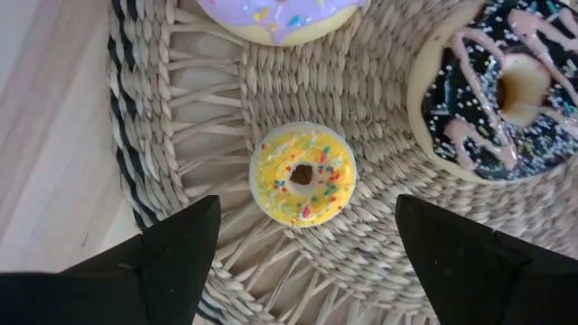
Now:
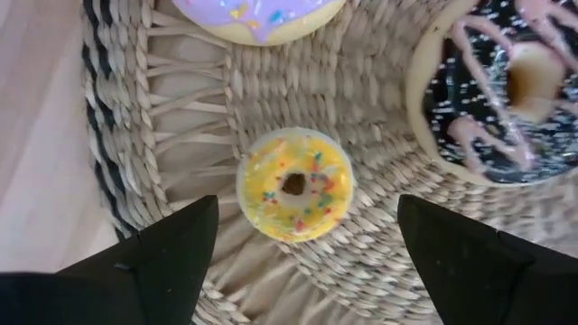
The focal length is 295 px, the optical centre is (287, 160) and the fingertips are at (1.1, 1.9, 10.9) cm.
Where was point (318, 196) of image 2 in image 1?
[324, 185]
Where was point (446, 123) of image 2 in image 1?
[442, 123]
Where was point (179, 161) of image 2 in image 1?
[195, 149]
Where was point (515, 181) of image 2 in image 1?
[501, 179]
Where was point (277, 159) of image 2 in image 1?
[288, 150]
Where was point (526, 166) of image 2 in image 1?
[512, 165]
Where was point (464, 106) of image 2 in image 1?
[459, 108]
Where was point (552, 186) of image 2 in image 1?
[534, 185]
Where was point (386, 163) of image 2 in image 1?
[385, 158]
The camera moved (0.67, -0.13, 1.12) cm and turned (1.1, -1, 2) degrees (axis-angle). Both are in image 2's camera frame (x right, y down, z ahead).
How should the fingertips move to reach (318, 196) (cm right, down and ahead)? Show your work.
Match in image 1: (324, 185)
Lens distortion: small
Without the rotation = (324, 185) rotated by (-1.1, 1, -2) degrees = (330, 189)
Disparity in x = 330 - 318 = 12 px
Pixels from centre = 330 - 287 = 43 px
Depth = (focal length × move right - pixels from centre × move ahead) / disparity = (295 × 0.67 - 43 × 1.12) / 12 = (197.65 - 48.16) / 12 = 149.49 / 12 = 12.5 cm
Right of the camera = (x - centre x) × depth / focal length = (318 - 287) × 12.5 / 295 = 1.3 cm
Down from the camera = (y - centre y) × depth / focal length = (196 - 160) × 12.5 / 295 = 1.5 cm
From the fingertips = (right, down, depth) - fingertips = (1.3, 1.5, 12.5) - (1.1, 1.9, 10.9) = (0.2, -0.4, 1.6) cm
Would closing now pinch that exact spot? no
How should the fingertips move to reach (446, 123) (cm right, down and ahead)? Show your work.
Match in image 1: (442, 123)
Lens distortion: small
Without the rotation = (442, 123) rotated by (-1.1, 1, -2) degrees = (447, 123)
Disparity in x = 447 - 446 = 1 px, too small to triangulate
Depth ≈ 10.9 cm
Right of the camera = (x - centre x) × depth / focal length = (446 - 287) × 10.9 / 295 = 5.9 cm
Down from the camera = (y - centre y) × depth / focal length = (123 - 160) × 10.9 / 295 = -1.4 cm
From the fingertips = (right, down, depth) - fingertips = (5.9, -1.4, 10.9) - (1.1, 1.9, 10.9) = (4.8, -3.3, 0.0) cm
Would closing now pinch that exact spot? no
